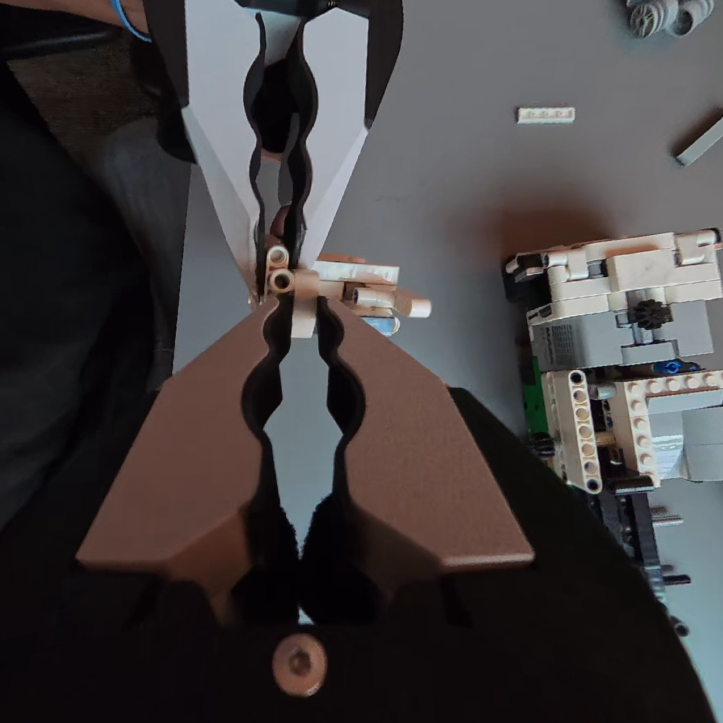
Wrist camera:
Input: Which one is closer to the lens, the tan sub-assembly near column 358, row 289 or the white plate near column 546, row 114, in this image?
Output: tan sub-assembly
Input: The grey bar near column 706, row 139 is how far from the white plate near column 546, row 114 in cm?
Output: 8.8
Input: Say which is more distant from the camera: the connector near column 303, row 307 or the table near column 470, row 42.
Output: table
Input: Taking the surface at column 698, row 274 as the closer one, how much farther is the surface at column 51, row 413 in cm?
Output: 8.8
Input: How far back from the lens is the grey bar near column 706, row 139 in cm?
Output: 28.4
Input: For the log: distance between the connector near column 303, row 307 and the table near column 470, row 42 in cm?
Output: 24.0
Input: How far does the surface at column 118, row 262 sit from the tan sub-assembly near column 358, row 289 in cm?
Output: 28.4
